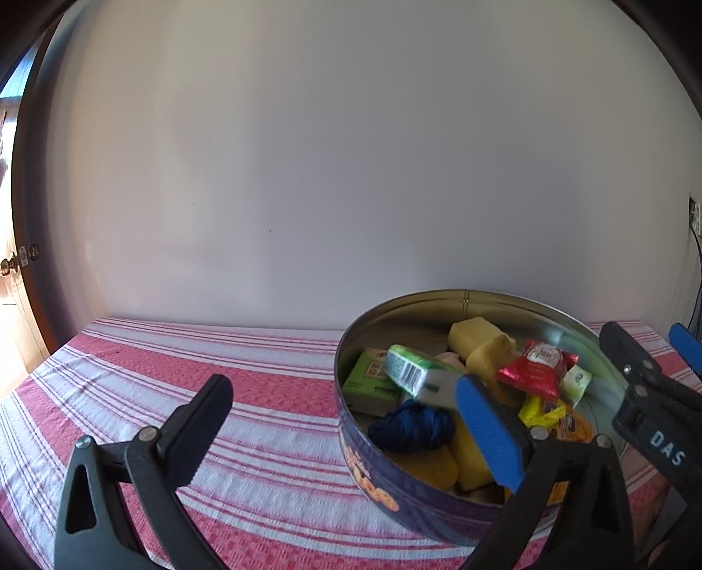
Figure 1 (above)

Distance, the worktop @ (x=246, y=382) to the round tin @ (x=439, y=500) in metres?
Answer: 0.229m
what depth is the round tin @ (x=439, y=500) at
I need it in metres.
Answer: 0.090m
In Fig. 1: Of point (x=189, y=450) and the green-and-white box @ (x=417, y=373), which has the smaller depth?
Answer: point (x=189, y=450)
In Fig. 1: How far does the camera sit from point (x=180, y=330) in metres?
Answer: 0.371m
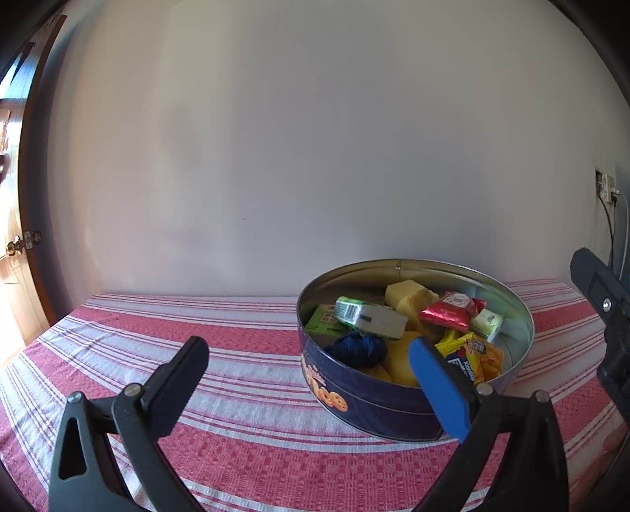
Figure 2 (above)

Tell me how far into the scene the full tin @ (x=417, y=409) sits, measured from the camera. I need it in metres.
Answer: 0.124m
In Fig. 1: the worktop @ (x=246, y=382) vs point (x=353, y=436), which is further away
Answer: the worktop @ (x=246, y=382)
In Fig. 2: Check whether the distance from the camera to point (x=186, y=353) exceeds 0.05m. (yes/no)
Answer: yes
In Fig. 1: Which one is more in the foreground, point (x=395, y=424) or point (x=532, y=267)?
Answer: point (x=395, y=424)
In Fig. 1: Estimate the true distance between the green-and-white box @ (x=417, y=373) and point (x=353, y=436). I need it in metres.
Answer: 0.054m
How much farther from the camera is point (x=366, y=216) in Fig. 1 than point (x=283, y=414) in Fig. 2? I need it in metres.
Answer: 0.120m
